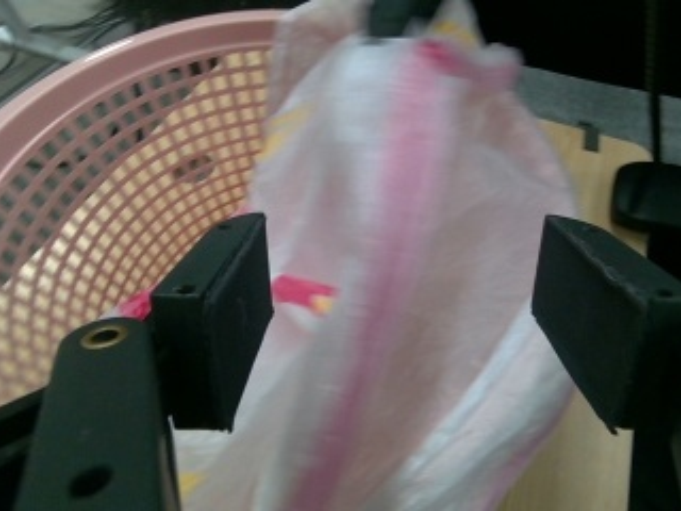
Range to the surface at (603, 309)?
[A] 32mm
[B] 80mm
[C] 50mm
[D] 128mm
B
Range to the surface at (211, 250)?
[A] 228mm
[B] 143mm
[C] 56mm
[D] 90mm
D
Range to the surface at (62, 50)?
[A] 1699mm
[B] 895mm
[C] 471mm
A
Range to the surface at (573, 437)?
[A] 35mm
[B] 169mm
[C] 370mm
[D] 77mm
C
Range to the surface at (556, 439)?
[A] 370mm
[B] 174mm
A
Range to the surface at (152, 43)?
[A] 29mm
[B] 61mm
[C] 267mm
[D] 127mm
C
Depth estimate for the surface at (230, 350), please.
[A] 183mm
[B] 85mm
B
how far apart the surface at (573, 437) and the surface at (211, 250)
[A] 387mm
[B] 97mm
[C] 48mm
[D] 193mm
A
